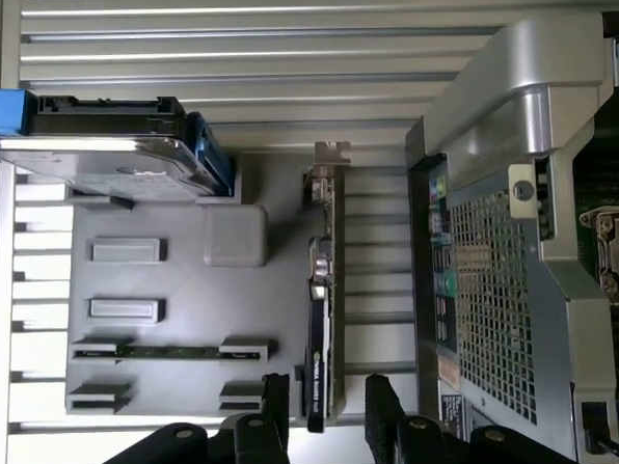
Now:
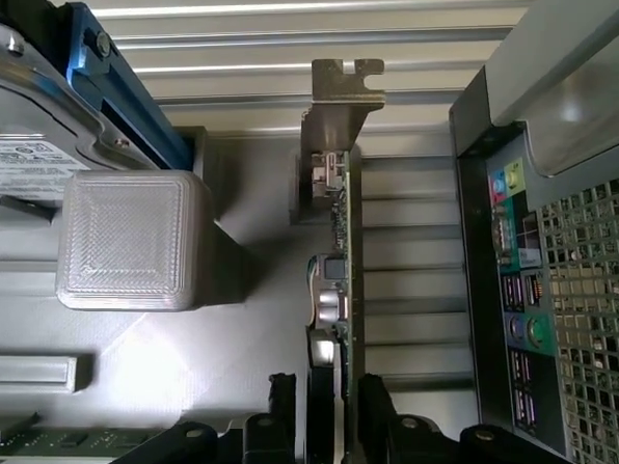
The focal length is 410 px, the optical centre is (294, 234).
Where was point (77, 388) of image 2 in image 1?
[158, 320]
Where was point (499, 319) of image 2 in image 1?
[431, 277]
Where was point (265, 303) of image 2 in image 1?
[279, 266]
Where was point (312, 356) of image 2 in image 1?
[312, 296]
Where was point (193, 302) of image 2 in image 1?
[263, 262]
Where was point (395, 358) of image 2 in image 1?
[365, 302]
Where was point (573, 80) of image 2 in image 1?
[475, 129]
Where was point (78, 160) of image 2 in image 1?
[176, 182]
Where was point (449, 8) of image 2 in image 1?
[411, 57]
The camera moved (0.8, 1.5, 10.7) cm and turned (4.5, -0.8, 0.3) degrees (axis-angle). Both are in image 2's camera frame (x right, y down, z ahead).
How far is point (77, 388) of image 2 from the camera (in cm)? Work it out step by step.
In image 1: (158, 320)
Lens distortion: small
Without the rotation = (158, 320) rotated by (-4.5, 0.8, -0.3) degrees = (162, 354)
Disparity in x = 162 - 77 = 85 px
Pixels from centre = 162 - 294 = -132 px
Depth = (focal length * move right - pixels from centre * move ahead) / disparity = (410 * 0.8 - (-132) * 10.7) / 85 = (328 - (-1412.4)) / 85 = 1740.4 / 85 = 20.5 cm
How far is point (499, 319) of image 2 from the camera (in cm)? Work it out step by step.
In image 1: (431, 277)
Lens distortion: small
Without the rotation = (431, 277) rotated by (-4.5, 0.8, -0.3) degrees = (439, 309)
Disparity in x = 439 - 499 = -60 px
Pixels from centre = 439 - 294 = 145 px
Depth = (focal length * move right - pixels from centre * move ahead) / disparity = (410 * 0.8 - 145 * 10.7) / (-60) = (328 - 1551.5) / (-60) = -1223.5 / (-60) = 20.4 cm
